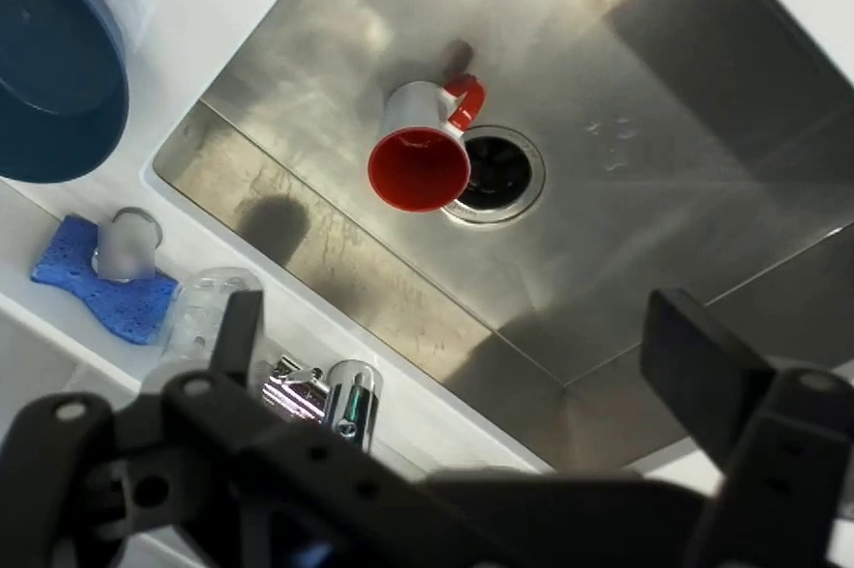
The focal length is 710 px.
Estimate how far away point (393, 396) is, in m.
0.704
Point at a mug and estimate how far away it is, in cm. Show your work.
Position in the image: (420, 159)
Endpoints: (411, 212), (435, 84)
Size in pixels = √((435 - 411)² + (212 - 84)²) = 130 px
Actual size ≈ 12.6 cm
Distance = focal length × actual size / size in pixels = 710 × 12.6 / 130 = 68.8 cm
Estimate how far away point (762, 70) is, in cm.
62.8
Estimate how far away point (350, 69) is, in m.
0.699
